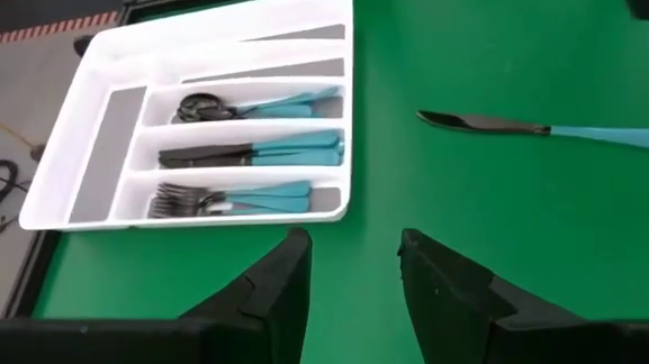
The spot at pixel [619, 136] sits 34.0 cm from the camera.
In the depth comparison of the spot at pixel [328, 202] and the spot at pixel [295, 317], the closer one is the spot at pixel [295, 317].
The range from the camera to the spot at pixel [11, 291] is 42.4 cm.
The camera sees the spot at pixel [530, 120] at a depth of 37.0 cm.
